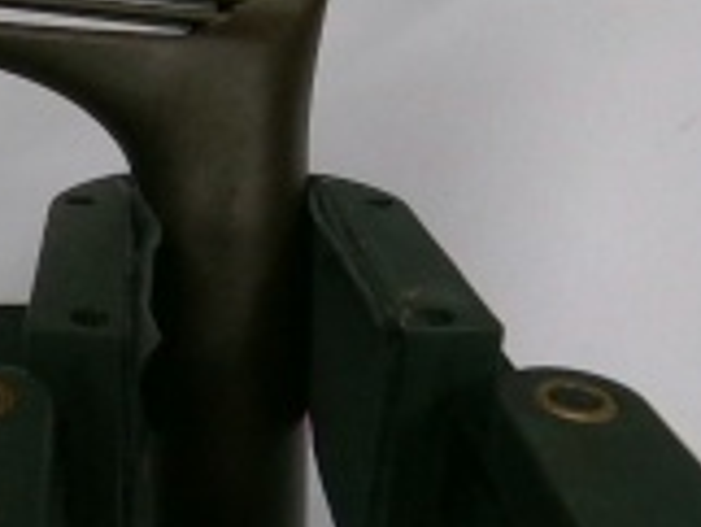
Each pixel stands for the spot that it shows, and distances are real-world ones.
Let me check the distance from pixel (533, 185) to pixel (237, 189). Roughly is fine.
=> approximately 4 inches
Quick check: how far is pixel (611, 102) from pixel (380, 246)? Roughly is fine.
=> approximately 5 inches
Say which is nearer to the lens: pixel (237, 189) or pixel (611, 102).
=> pixel (237, 189)
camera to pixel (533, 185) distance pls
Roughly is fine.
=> approximately 7 inches
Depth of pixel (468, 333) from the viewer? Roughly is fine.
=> approximately 3 inches
